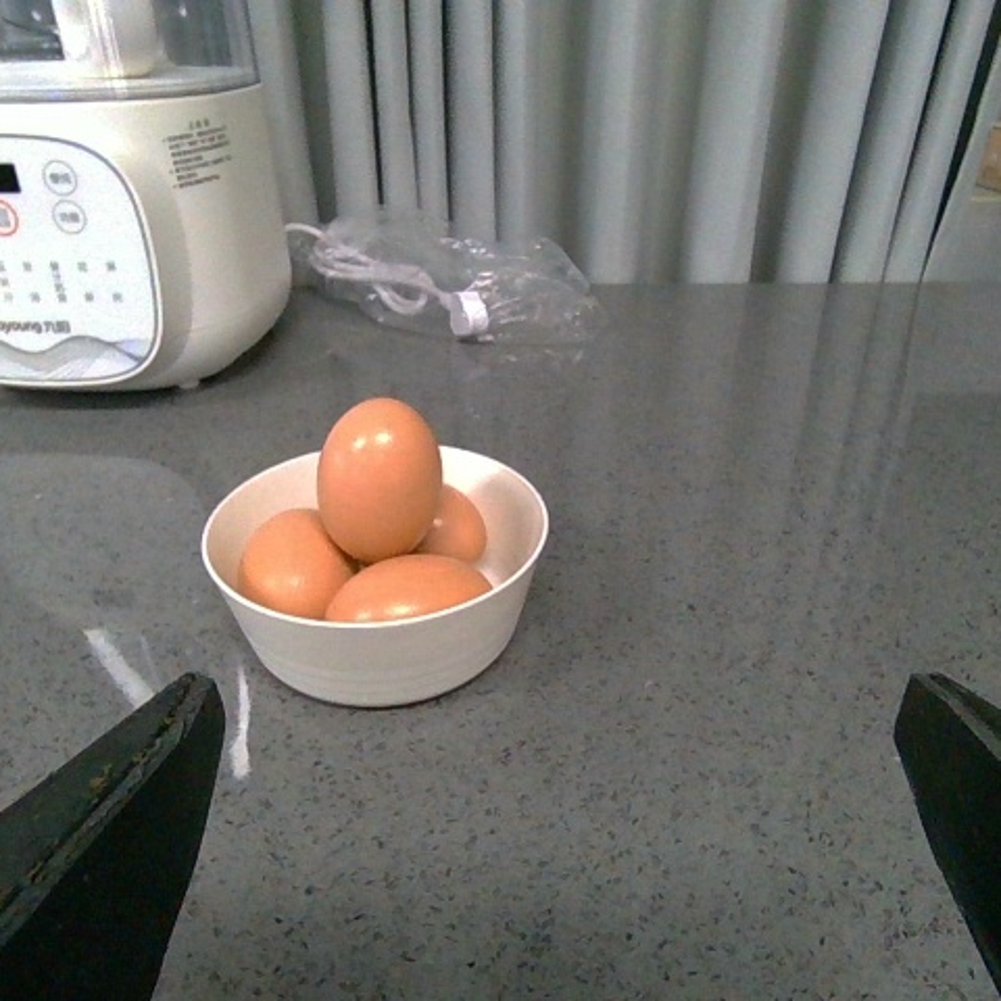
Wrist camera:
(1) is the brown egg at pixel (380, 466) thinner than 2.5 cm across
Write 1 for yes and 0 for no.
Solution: 0
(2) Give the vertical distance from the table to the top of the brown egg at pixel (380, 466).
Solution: The top of the brown egg at pixel (380, 466) is 8.4 cm above the table.
